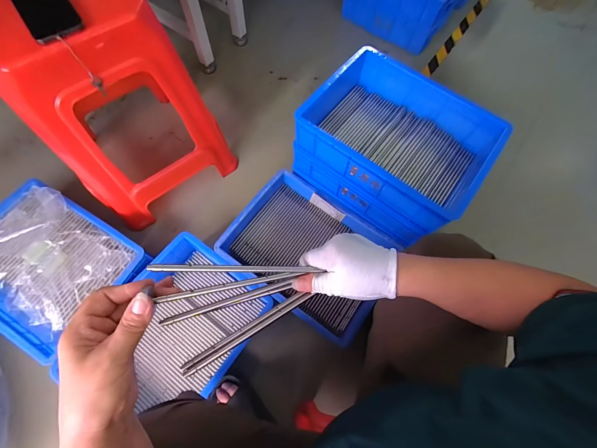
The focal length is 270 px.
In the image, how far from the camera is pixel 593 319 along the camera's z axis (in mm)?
258

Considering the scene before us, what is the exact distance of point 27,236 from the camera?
67.1 cm

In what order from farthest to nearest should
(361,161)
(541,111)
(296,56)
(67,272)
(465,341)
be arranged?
1. (296,56)
2. (541,111)
3. (67,272)
4. (361,161)
5. (465,341)

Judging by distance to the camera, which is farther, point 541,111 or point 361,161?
point 541,111

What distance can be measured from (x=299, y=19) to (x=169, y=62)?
0.815 m

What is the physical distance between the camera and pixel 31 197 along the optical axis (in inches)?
27.84

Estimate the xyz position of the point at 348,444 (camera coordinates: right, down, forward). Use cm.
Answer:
(4.7, 20.7, 25.6)

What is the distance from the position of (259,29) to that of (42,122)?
0.902 meters

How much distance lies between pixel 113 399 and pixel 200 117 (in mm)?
613

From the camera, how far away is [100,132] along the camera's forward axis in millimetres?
889

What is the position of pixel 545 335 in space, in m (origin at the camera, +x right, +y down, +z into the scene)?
(0.272, 0.123, 0.300)

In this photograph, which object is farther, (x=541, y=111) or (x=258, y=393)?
(x=541, y=111)

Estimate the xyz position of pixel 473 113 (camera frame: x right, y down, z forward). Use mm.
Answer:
(397, -250, 618)

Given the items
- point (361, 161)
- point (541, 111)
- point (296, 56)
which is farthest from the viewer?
point (296, 56)

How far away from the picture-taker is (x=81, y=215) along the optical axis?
69.2cm

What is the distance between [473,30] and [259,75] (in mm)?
932

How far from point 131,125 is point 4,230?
455 mm

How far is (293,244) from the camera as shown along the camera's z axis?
2.552 feet

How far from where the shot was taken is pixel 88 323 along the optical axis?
24.1 cm

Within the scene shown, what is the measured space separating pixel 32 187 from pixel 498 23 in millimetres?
1670

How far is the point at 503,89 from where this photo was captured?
3.510 ft

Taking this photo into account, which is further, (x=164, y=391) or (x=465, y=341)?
(x=164, y=391)

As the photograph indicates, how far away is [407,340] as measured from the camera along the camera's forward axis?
15.66 inches
